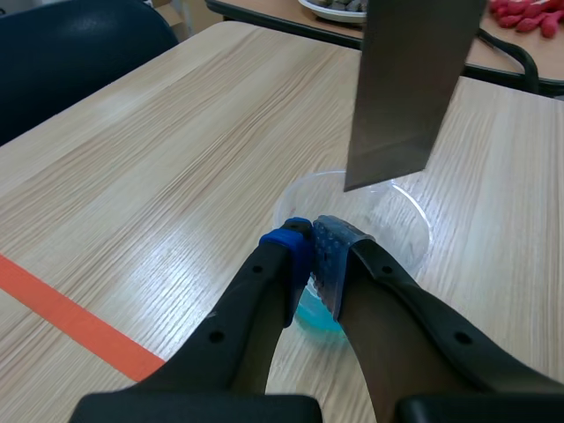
Input: Distance from camera to point <128, 92> minus distance to point <316, 251>: what is it? Use a full sentence.
Output: The depth gap between point <316, 251> and the farther point <128, 92> is 343 millimeters.
Input: Find the distance between the strip at <410, 87> and point <128, 92>. Use a full sentence.
Output: In the real scene, the strip at <410, 87> and point <128, 92> are separated by 437 millimeters, point to point.
Input: Distance to the strip at <410, 87> exceeds distance to point <271, 310> by how much? Use a full sentence.
Output: The strip at <410, 87> is farther from the camera than point <271, 310> by 38 millimeters.
Input: What's the distance from my viewpoint to point <46, 123>? Use a full sentence.
Output: The distance from the camera to point <46, 123> is 407 millimeters.
